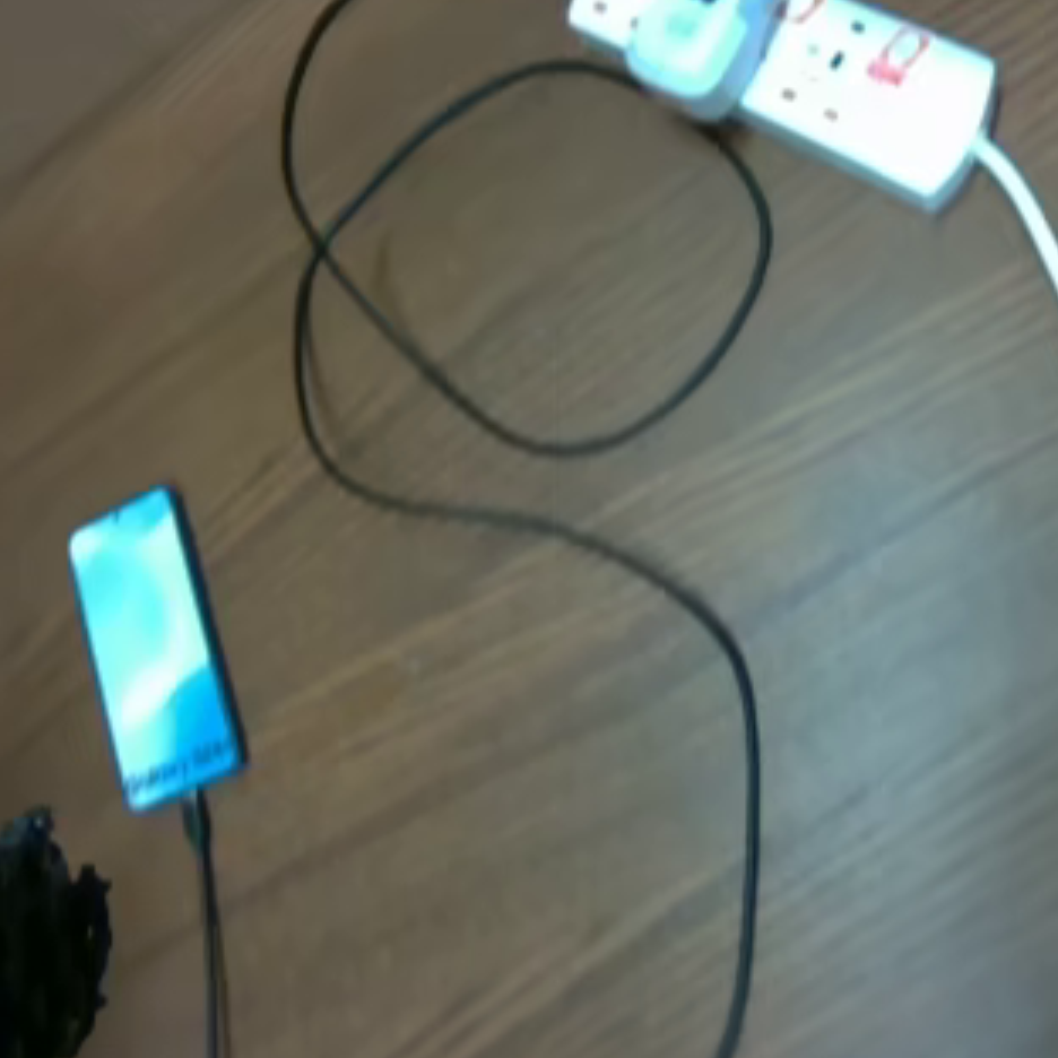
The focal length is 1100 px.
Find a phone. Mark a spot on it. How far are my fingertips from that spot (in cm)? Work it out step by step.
Where the fingertips would meet: at (652, 905), depth ~ 9.5 cm
Phone: at (133, 554), depth ~ 58.7 cm
Forward = object depth - fingertip depth = 58.7 - 9.5 = 49.2 cm
Right of the fingertips ~ -27.8 cm
Down from the fingertips ~ -0.6 cm
Total distance = sqrt(forward**2 + right**2 + down**2) = sqrt(49.2**2 + (-27.8)**2 + (-0.6)**2) = 56.5 cm
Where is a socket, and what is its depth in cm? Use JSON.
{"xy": [873, 93], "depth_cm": 47.2}
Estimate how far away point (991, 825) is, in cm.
44.2
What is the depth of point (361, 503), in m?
0.56
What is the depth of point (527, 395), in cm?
53.5
